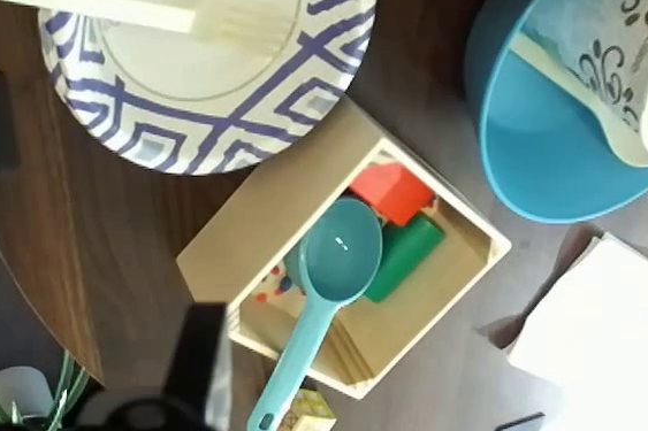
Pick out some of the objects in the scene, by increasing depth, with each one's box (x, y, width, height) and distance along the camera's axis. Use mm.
1. wooden box: [177, 100, 333, 299], 437 mm
2. red block: [350, 163, 84, 63], 463 mm
3. green block: [365, 213, 79, 90], 504 mm

